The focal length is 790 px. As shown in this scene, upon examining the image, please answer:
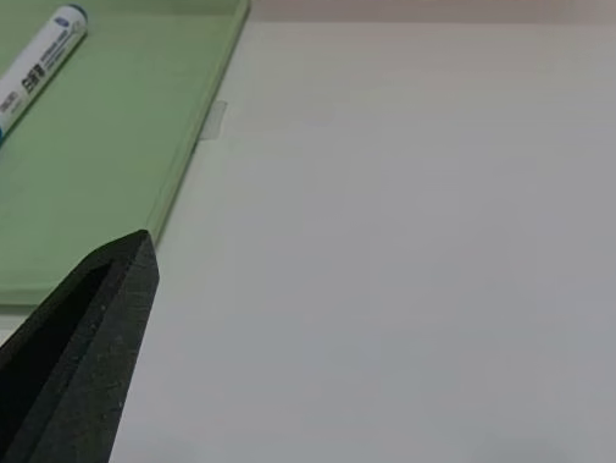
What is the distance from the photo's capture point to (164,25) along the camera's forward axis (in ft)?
1.395

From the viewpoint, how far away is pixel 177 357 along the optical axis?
250mm

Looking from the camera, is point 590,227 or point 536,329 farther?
point 590,227

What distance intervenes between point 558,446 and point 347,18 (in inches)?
10.94

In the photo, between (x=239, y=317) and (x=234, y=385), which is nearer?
(x=234, y=385)

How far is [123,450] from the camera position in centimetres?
22.4

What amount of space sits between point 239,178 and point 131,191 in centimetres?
4.2

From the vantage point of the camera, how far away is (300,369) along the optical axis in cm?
24.1

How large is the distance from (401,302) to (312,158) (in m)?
0.091

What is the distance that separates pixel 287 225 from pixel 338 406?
0.086 meters

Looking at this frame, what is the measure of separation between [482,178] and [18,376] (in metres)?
0.242

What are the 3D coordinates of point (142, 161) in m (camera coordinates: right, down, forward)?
(-0.066, -0.027, 0.331)

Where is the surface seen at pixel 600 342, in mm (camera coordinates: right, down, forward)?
(92, 35, 240)

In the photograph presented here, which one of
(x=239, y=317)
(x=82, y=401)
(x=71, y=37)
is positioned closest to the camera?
(x=82, y=401)

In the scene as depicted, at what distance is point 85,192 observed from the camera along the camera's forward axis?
0.317 meters

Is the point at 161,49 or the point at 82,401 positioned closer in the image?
the point at 82,401

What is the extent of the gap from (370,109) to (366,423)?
171 mm

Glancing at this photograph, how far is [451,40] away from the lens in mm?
400

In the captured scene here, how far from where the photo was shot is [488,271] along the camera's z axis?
26.9cm

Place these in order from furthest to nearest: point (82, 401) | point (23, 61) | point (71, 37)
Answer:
point (71, 37)
point (23, 61)
point (82, 401)

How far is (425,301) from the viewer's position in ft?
0.851

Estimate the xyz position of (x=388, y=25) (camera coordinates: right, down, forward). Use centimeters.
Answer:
(4.3, -10.6, 41.8)

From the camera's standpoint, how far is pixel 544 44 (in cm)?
39.2
